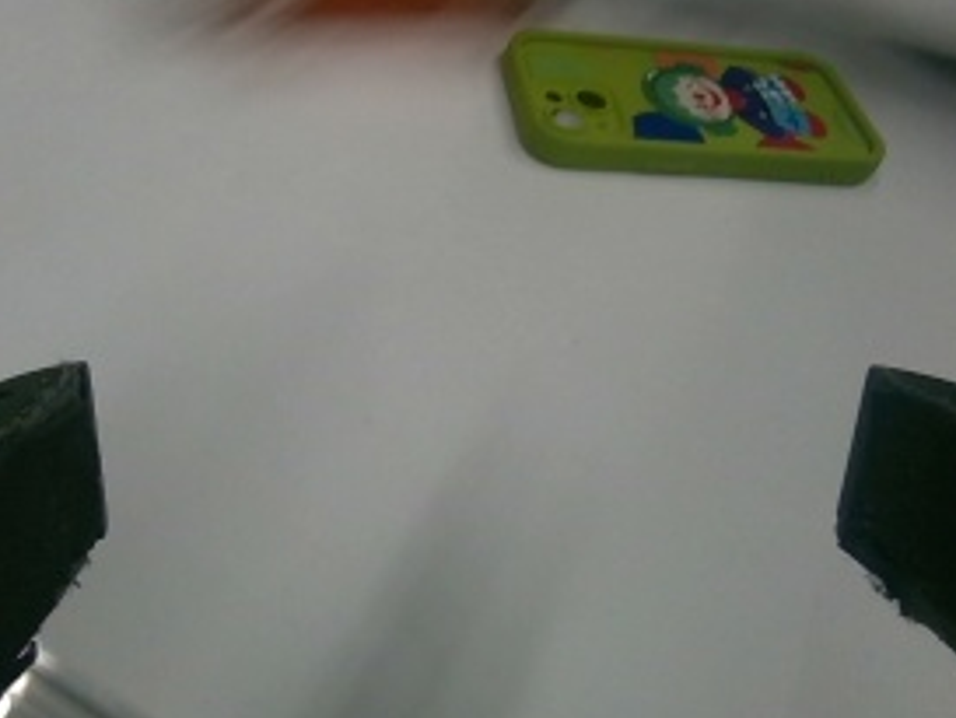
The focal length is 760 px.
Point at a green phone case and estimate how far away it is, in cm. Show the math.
Position in the image: (628, 103)
Edge pixels: (510, 95), (866, 119)
Apparent size = sqrt((866 - 510)^2 + (119 - 95)^2) = 357 px
Real size: about 15.2 cm
Distance = focal length * real size / apparent size = 760 * 15.2 / 357 = 32.4 cm
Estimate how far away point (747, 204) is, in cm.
29.1
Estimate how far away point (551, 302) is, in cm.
24.7
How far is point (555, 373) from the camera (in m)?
0.231
